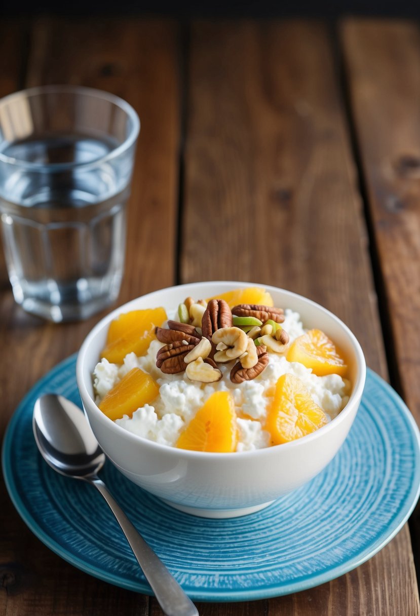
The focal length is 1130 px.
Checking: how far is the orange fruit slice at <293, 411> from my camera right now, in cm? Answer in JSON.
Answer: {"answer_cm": 52.1}
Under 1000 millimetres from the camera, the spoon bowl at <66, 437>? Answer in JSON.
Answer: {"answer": true}
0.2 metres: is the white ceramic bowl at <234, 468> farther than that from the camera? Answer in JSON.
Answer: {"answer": true}
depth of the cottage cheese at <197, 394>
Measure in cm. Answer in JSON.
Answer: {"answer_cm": 52.9}
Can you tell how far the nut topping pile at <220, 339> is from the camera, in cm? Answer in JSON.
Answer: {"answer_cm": 54.1}
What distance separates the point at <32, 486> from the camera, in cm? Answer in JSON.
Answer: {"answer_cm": 56.7}
